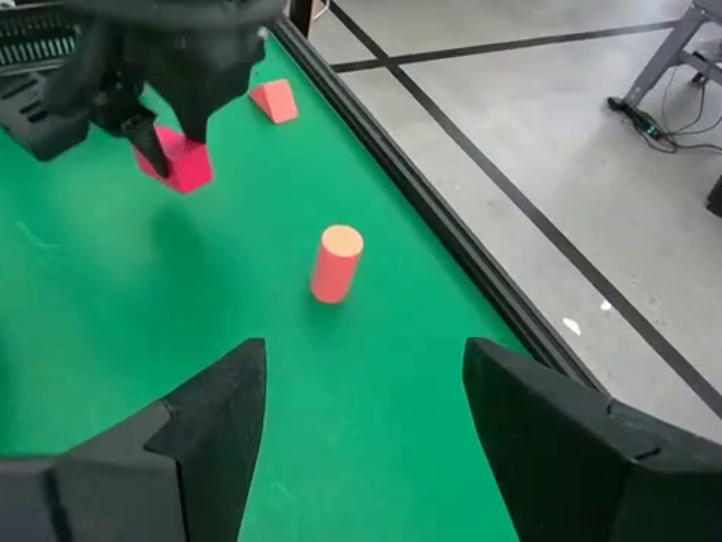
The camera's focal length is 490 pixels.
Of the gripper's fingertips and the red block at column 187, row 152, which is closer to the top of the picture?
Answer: the red block at column 187, row 152
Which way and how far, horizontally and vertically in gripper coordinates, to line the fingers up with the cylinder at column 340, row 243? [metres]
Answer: 0.003 to the right, 0.043 down
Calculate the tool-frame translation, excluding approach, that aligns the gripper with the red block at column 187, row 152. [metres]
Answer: 0.105 to the left, 0.015 up
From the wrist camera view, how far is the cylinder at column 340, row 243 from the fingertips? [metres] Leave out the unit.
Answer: 0.233
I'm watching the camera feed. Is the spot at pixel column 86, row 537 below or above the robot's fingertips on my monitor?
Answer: below
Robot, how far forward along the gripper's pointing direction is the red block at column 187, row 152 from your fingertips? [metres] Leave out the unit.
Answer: 0.255
